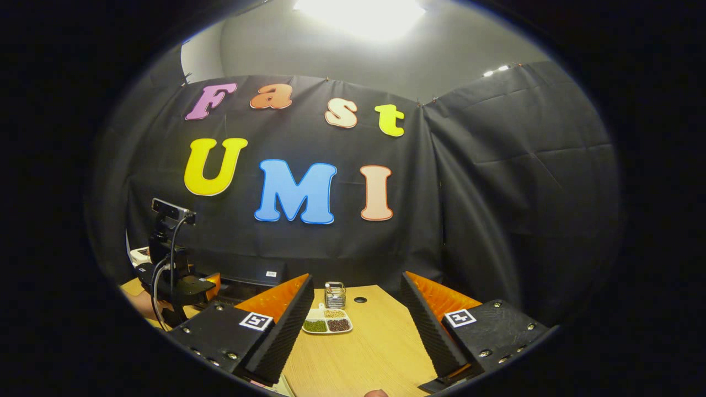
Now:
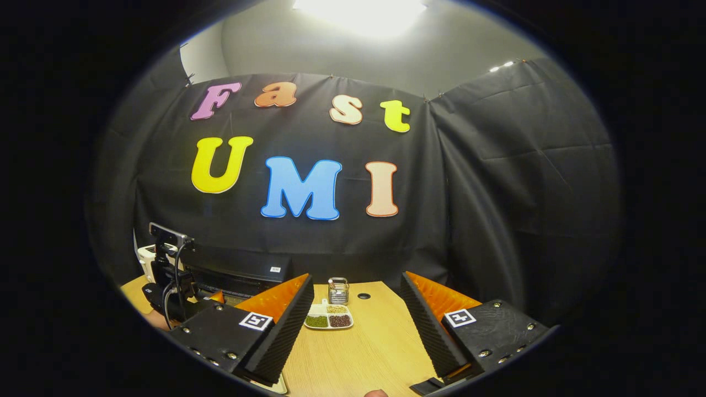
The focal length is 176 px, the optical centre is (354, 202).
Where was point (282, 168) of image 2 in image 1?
[276, 171]
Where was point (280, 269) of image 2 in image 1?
[276, 273]
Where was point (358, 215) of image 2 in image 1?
[353, 219]
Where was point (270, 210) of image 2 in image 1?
[264, 214]
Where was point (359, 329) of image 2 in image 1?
[358, 333]
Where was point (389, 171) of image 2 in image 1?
[383, 175]
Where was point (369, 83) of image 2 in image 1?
[364, 87]
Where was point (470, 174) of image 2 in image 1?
[463, 178]
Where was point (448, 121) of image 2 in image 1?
[441, 125]
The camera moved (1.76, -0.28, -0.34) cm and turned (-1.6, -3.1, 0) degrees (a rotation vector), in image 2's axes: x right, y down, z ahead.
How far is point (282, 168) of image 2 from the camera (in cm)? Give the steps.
In image 1: (276, 171)
Lens distortion: too large to triangulate
Depth by eye ≈ 69.2 cm
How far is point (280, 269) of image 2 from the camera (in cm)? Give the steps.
In image 1: (276, 273)
Lens distortion: too large to triangulate
Depth by eye ≈ 50.6 cm
